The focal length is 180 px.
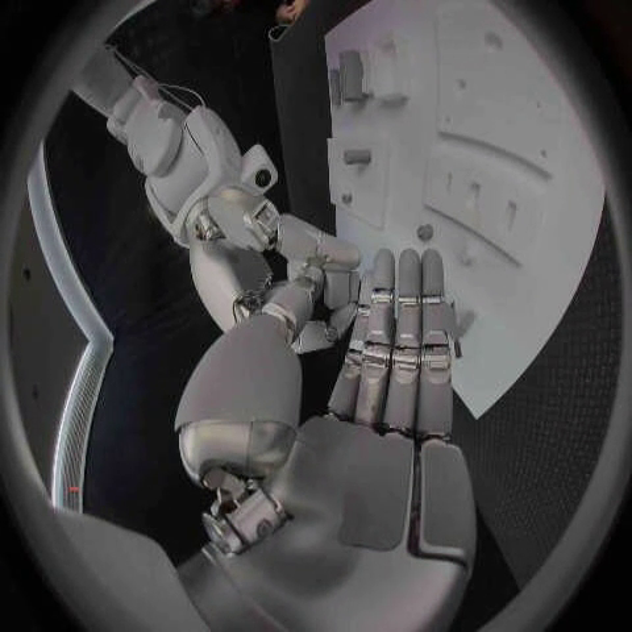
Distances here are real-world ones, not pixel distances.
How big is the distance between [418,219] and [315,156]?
11.18 inches

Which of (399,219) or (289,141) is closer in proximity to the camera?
(399,219)

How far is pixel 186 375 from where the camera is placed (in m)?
0.683

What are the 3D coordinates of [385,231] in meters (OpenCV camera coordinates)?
(0.097, -0.100, 0.240)

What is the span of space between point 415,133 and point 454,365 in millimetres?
227

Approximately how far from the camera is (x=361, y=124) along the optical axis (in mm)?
191

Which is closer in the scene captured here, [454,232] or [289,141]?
[454,232]

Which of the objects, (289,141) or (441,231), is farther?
(289,141)

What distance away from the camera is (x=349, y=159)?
0.187 metres

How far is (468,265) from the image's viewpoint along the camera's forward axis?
5.49 inches

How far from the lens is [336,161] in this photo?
0.852 feet

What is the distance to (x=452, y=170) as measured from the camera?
0.373 ft

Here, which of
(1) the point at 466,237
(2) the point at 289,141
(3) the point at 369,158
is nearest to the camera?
(1) the point at 466,237

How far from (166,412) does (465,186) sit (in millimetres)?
1032

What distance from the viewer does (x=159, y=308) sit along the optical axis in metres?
1.000

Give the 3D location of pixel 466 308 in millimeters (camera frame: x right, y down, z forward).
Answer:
(161, -7, 155)

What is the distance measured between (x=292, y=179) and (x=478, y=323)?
1.898ft

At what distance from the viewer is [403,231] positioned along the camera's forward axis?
0.208 m

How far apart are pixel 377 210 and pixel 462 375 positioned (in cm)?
21.3

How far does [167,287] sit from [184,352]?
550 millimetres

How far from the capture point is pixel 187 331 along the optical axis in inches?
33.48

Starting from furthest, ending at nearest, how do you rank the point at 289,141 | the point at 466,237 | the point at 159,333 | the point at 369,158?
the point at 159,333
the point at 289,141
the point at 369,158
the point at 466,237

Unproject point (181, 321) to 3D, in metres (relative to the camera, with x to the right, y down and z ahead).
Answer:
(-0.850, 0.028, 0.900)
